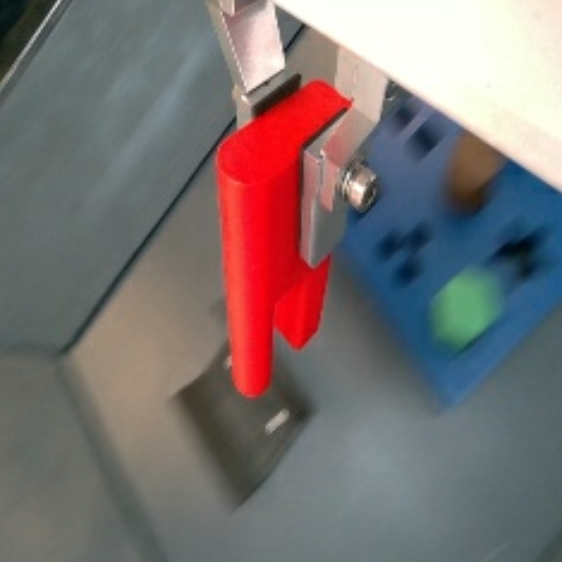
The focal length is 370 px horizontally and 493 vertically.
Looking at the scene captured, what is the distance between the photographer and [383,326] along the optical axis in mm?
403

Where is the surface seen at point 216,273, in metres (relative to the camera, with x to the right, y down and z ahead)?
(-0.082, -0.007, 0.477)

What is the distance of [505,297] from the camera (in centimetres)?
32.9

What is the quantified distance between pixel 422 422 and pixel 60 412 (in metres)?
0.45

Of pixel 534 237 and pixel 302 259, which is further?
pixel 534 237

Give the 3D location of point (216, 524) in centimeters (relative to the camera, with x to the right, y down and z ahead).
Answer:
(-7.3, 20.7, 41.6)

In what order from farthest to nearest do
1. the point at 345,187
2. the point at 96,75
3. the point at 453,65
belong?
1. the point at 96,75
2. the point at 345,187
3. the point at 453,65

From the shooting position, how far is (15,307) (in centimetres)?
49.4

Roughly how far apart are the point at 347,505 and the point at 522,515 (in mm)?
158

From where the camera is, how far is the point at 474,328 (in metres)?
0.29

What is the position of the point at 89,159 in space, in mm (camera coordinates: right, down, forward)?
(-245, -117, 475)

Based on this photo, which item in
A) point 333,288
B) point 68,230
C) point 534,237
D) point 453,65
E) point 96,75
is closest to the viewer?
point 453,65

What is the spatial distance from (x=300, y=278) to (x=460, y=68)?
93 mm

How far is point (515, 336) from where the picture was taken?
1.052 ft

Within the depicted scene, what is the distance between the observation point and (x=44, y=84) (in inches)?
17.62

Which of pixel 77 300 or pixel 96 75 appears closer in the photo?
pixel 96 75

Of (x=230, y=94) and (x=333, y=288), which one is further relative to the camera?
(x=230, y=94)

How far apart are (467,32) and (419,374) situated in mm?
354

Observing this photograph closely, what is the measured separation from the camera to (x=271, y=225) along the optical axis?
0.12 meters

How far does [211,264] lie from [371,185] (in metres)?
0.39

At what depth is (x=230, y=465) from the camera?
403 mm

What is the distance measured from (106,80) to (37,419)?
335 mm

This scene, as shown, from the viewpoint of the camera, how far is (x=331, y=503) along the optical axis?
38.5cm
